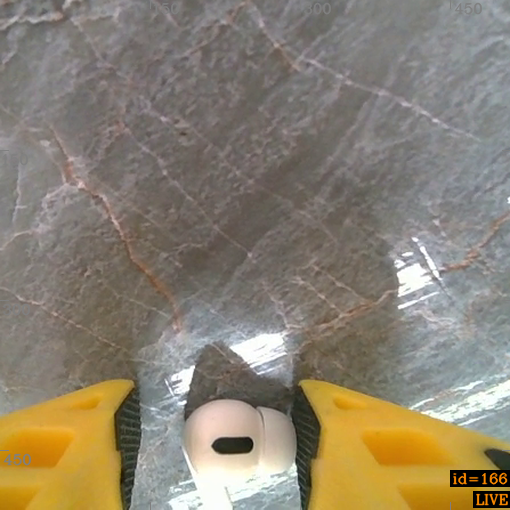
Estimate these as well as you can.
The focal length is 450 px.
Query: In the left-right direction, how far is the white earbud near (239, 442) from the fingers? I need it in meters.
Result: 0.004 meters to the right
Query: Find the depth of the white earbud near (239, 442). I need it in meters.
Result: About 0.082 meters
